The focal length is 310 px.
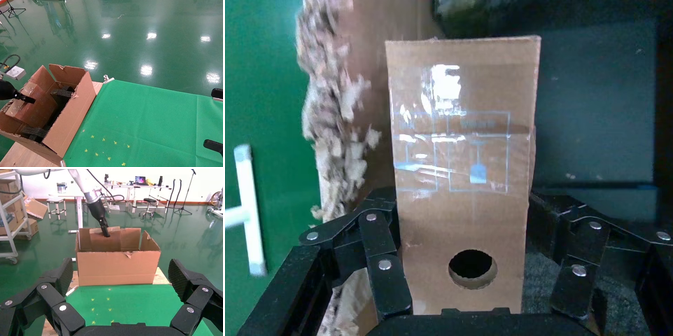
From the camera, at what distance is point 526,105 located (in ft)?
0.392

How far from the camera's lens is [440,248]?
0.136 meters

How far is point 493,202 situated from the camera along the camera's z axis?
0.428ft

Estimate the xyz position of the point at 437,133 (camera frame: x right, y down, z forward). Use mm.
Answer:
(-5, -14, 125)

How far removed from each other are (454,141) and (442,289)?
0.228 ft

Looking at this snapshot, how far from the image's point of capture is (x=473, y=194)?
0.130 metres

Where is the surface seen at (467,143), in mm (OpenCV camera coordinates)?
(7, -10, 125)

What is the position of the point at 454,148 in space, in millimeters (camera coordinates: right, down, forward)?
(2, -8, 126)

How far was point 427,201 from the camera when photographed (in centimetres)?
13.2

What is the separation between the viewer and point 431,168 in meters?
0.128

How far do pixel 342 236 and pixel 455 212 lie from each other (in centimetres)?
4.8

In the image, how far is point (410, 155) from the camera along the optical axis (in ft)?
0.419

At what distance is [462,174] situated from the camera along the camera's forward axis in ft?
0.421

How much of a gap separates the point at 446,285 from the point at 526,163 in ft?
0.219

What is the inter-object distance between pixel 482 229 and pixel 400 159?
4.6cm

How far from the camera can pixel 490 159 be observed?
0.126m
